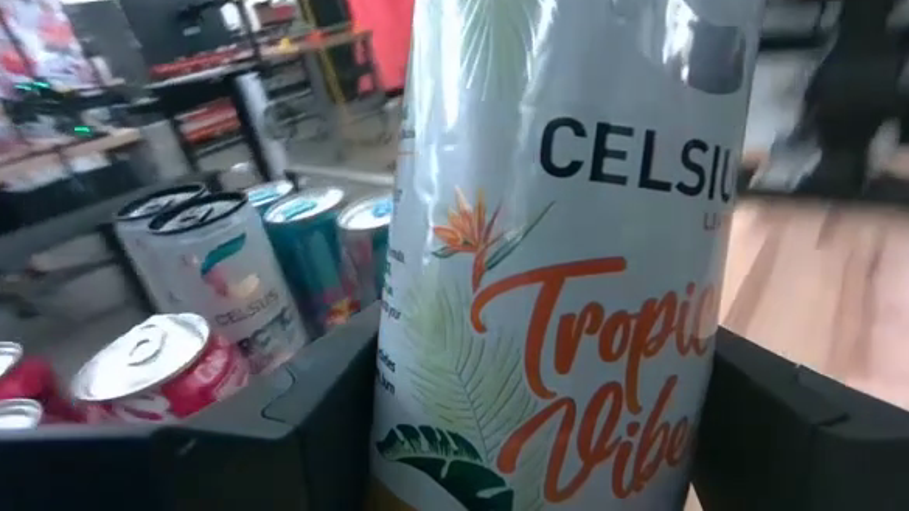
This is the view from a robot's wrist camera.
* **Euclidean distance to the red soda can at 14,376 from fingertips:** 259 mm.
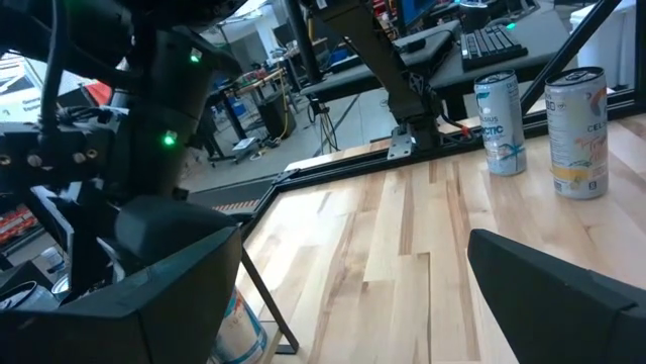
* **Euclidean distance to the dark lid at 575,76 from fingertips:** 420 mm.
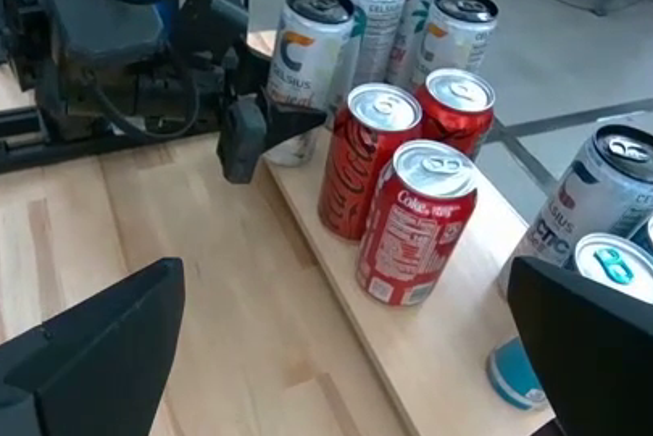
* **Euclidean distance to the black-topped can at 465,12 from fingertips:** 381 mm.
